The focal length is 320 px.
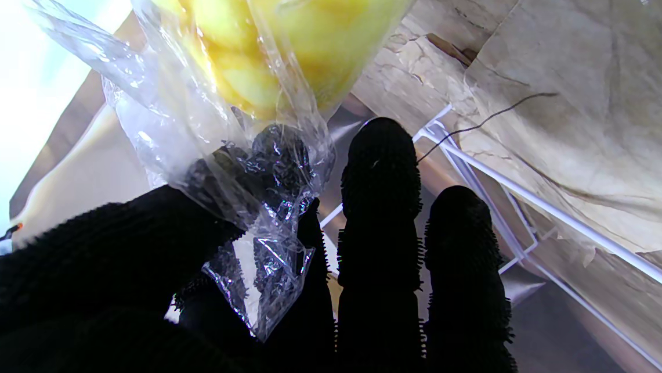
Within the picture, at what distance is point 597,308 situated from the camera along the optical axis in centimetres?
38.4

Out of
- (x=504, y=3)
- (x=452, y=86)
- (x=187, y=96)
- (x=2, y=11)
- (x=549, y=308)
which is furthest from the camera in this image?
(x=2, y=11)

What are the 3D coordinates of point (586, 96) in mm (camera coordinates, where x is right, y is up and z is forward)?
(97, 34, 129)

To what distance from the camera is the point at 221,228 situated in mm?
86

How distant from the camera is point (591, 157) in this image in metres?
0.148

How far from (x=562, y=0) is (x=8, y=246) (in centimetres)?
144.1

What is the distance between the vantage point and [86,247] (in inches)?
2.34

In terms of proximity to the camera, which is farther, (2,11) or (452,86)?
(2,11)

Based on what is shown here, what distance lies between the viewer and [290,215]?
98 millimetres

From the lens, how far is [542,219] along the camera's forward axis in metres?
0.310

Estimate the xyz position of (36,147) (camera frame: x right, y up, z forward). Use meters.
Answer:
(-1.029, 0.138, 1.025)

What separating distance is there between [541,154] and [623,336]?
0.371 metres

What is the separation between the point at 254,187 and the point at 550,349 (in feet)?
1.662

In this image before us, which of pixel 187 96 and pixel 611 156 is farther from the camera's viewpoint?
pixel 611 156

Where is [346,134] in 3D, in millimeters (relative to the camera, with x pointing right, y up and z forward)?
(28, 99, 615)

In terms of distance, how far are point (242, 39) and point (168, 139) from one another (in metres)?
0.035

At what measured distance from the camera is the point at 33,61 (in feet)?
3.120

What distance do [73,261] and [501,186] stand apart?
1.095 feet

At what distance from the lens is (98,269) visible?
0.059 meters

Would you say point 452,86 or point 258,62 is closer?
point 258,62

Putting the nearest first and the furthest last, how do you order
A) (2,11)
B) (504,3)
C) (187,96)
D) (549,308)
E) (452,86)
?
(187,96)
(504,3)
(452,86)
(549,308)
(2,11)

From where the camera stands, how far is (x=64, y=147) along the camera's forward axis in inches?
37.57

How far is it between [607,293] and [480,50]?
12.02 inches
